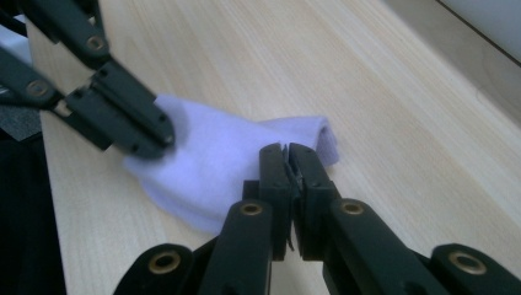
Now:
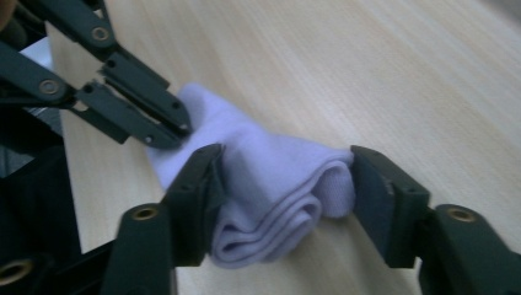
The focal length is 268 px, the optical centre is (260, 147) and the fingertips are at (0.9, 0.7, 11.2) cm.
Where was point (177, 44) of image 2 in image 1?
[170, 48]
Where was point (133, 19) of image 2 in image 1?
[125, 20]
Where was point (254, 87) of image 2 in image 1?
[246, 95]
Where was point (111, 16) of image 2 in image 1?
[104, 19]
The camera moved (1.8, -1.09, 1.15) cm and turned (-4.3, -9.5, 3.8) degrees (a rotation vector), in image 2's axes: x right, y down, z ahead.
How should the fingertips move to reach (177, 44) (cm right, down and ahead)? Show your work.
Same point in image 1: (170, 48)
Lens distortion: small
With the camera's turn undone = (170, 48) rotated by (4.3, 9.5, -3.8) degrees = (209, 34)
Shift in x = 209 - 177 = 32 px
Pixels from centre = 209 - 260 = -51 px
Depth = (focal length * move right - pixels from centre * move ahead) / shift = (268 * 1.8 - (-51) * 1.15) / 32 = (482.4 - (-58.65)) / 32 = 541.05 / 32 = 16.9 cm
Right of the camera = (x - centre x) * depth / focal length = (177 - 260) * 16.9 / 268 = -5.2 cm
Down from the camera = (y - centre y) * depth / focal length = (44 - 147) * 16.9 / 268 = -6.5 cm
Offset = (right, down, depth) - fingertips = (-5.2, -6.5, 16.9) - (0.9, 0.7, 11.2) = (-6.1, -7.2, 5.7) cm
Between the fingers? no
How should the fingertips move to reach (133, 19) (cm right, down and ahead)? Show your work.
Same point in image 1: (125, 20)
Lens distortion: small
With the camera's turn undone = (125, 20) rotated by (4.3, 9.5, -3.8) degrees = (165, 12)
Shift in x = 165 - 133 = 32 px
Pixels from centre = 165 - 260 = -95 px
Depth = (focal length * move right - pixels from centre * move ahead) / shift = (268 * 1.8 - (-95) * 1.15) / 32 = (482.4 - (-109.25)) / 32 = 591.65 / 32 = 18.5 cm
Right of the camera = (x - centre x) * depth / focal length = (133 - 260) * 18.5 / 268 = -8.8 cm
Down from the camera = (y - centre y) * depth / focal length = (19 - 147) * 18.5 / 268 = -8.8 cm
Offset = (right, down, depth) - fingertips = (-8.8, -8.8, 18.5) - (0.9, 0.7, 11.2) = (-9.7, -9.5, 7.3) cm
Between the fingers? no
